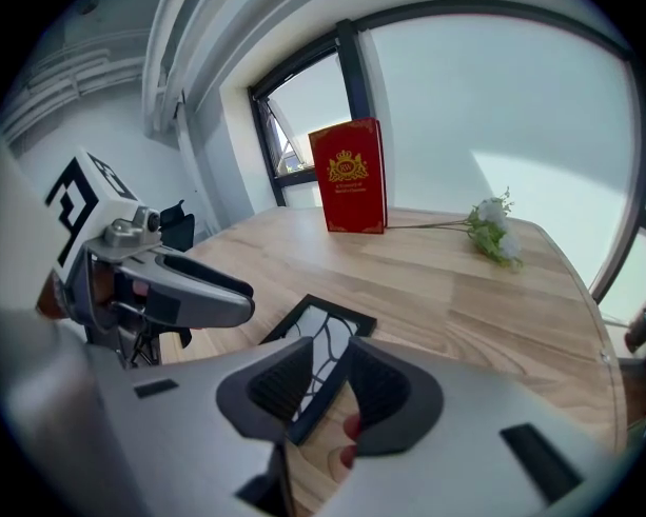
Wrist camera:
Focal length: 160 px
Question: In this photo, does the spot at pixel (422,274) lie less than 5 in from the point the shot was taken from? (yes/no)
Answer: no

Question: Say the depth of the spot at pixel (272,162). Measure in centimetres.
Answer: 122.0 cm

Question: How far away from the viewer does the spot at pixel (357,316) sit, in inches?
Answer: 7.3 in

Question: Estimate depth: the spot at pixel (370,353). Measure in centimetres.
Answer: 8.3 cm

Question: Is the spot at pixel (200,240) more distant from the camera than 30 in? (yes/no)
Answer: yes

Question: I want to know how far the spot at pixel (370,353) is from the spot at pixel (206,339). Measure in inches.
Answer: 10.5 in

